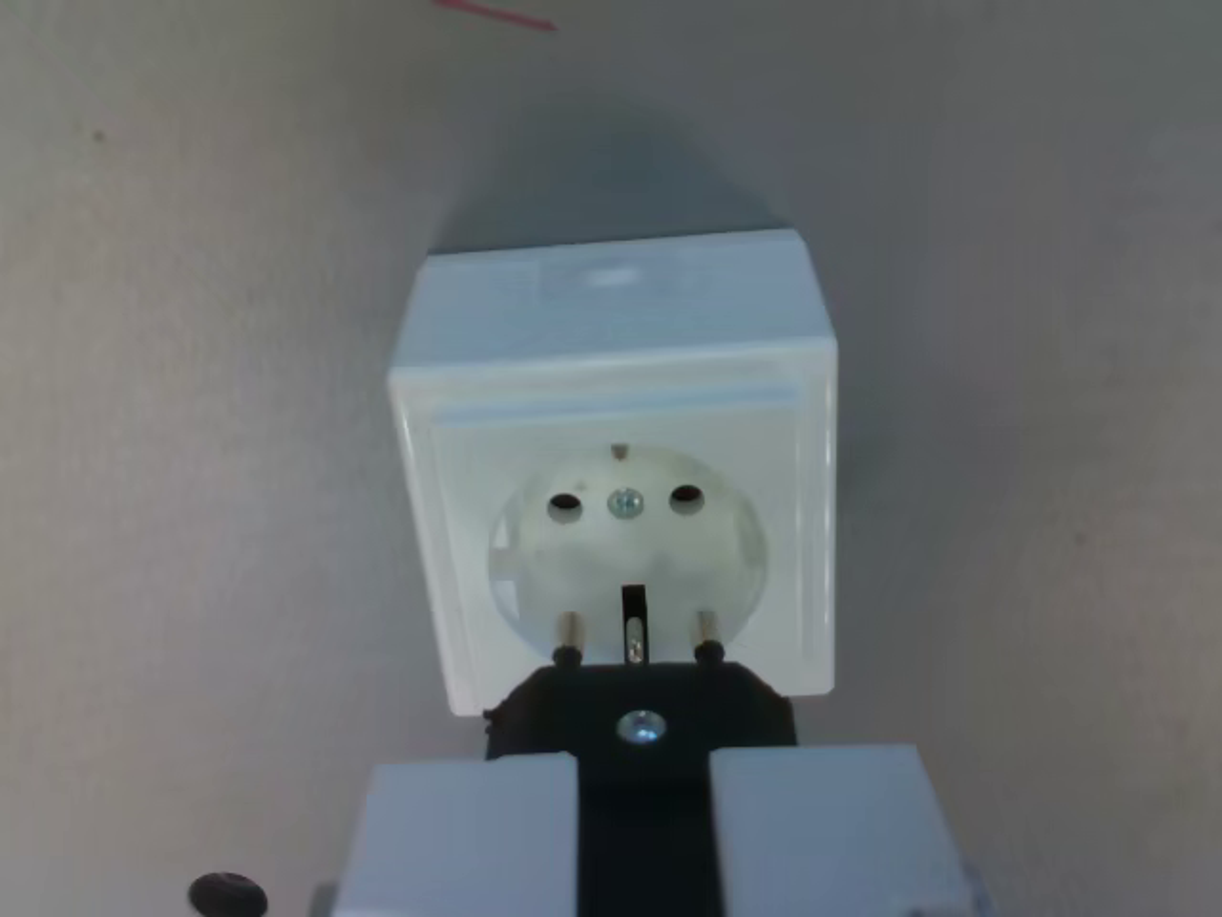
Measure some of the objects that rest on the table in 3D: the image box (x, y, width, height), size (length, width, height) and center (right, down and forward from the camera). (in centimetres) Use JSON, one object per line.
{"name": "white power socket", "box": [390, 229, 446, 485], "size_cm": [5.9, 5.8, 5.2], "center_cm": [0.2, 0.0, 18.4]}

